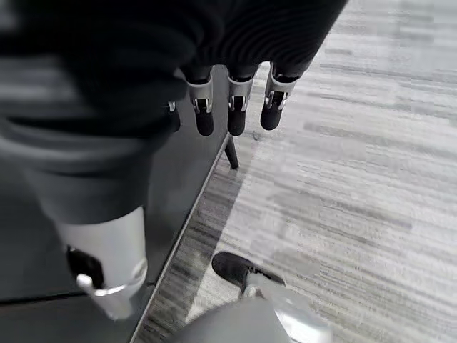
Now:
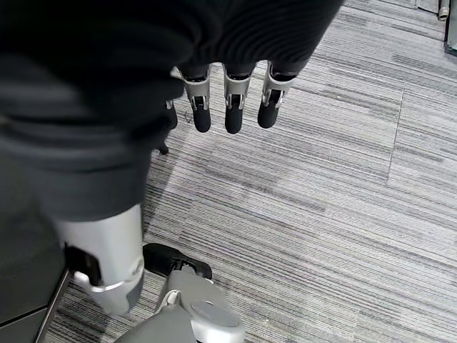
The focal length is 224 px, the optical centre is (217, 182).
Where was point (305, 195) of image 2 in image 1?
[387, 210]
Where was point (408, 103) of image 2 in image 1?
out of view
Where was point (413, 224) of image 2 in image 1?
out of view
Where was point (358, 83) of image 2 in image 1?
[435, 97]
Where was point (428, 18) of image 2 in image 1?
out of view
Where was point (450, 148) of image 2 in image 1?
out of view
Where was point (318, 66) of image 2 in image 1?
[388, 83]
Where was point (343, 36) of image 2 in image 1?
[411, 55]
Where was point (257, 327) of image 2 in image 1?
out of view
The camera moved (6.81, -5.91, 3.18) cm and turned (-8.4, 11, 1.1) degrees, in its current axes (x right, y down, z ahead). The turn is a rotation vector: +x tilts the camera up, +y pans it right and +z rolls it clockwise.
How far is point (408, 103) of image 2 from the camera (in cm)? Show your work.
In image 1: out of view, so can't triangulate
Depth ≈ 63.0 cm
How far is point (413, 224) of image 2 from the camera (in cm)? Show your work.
In image 1: out of view, so can't triangulate
Depth ≈ 55.9 cm
